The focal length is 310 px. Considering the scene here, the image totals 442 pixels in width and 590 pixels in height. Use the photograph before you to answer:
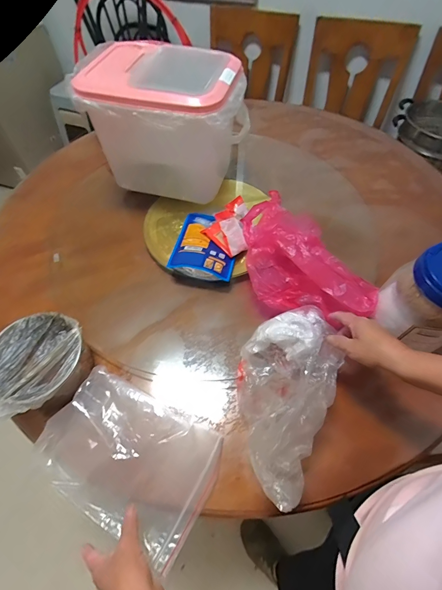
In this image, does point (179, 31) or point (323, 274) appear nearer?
point (323, 274)

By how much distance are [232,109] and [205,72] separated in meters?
0.08

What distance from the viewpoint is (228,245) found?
0.65m

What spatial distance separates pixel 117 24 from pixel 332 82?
3.065ft

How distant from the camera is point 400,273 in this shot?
0.49 meters

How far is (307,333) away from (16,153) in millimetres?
1892

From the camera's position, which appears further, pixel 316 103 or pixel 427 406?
pixel 316 103

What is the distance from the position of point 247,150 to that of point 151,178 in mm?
356

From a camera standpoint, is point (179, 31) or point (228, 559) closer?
point (179, 31)

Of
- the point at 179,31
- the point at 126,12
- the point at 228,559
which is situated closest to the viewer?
the point at 179,31

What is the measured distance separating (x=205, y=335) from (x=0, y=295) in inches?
17.46

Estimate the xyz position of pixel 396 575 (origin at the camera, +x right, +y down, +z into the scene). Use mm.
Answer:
(115, 183, 202)

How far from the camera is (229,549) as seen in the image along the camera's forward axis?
979mm

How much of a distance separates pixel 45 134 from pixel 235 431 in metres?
1.87

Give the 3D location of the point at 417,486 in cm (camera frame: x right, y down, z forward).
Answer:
(19.4, 18.9, 30.5)

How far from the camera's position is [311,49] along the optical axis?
1.18m

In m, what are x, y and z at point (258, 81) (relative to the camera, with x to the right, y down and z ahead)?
(0.166, -0.942, 1.369)

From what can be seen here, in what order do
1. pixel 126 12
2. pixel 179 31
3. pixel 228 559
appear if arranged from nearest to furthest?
pixel 179 31 < pixel 228 559 < pixel 126 12

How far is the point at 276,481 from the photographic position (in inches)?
15.43

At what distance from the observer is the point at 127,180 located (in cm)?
73.3

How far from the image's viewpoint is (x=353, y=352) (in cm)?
45.1

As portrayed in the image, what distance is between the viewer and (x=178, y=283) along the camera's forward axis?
686 mm

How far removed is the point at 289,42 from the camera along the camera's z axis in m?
1.20
